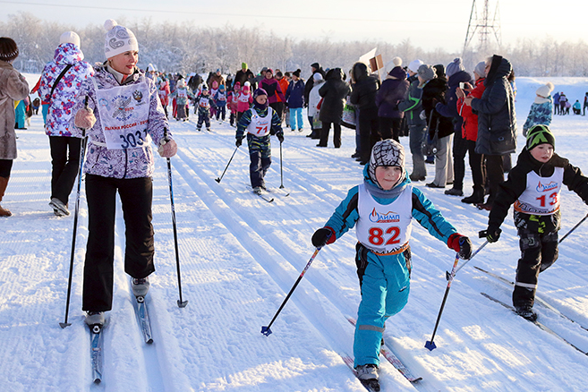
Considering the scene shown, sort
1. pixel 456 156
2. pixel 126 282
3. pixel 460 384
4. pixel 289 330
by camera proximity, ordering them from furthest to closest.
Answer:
1. pixel 456 156
2. pixel 126 282
3. pixel 289 330
4. pixel 460 384

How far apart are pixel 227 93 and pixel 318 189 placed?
13671mm

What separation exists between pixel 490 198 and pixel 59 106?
5.24 m

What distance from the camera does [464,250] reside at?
287 centimetres

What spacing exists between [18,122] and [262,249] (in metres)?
10.1

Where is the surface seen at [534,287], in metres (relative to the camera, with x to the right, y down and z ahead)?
(1.71, 0.65, 3.77)

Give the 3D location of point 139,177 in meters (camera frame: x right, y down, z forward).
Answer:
(-1.02, -0.12, 3.41)

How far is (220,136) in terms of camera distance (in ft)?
46.6

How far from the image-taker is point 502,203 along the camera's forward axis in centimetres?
379

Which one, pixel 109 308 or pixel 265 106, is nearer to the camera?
pixel 109 308

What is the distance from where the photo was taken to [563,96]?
30.8 meters

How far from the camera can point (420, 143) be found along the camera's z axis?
8.31m

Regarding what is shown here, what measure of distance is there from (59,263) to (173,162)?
5.69 metres

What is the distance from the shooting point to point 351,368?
118 inches

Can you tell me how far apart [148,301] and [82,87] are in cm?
156

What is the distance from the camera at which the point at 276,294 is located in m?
3.94

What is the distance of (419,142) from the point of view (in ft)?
27.3

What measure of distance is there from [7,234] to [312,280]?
3061 millimetres

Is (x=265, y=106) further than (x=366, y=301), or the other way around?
(x=265, y=106)

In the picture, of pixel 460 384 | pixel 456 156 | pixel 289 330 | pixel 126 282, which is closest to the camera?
pixel 460 384

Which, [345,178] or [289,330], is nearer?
[289,330]

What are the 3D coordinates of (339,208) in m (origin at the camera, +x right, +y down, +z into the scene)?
(0.27, 0.07, 3.08)

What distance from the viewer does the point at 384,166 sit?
294 cm
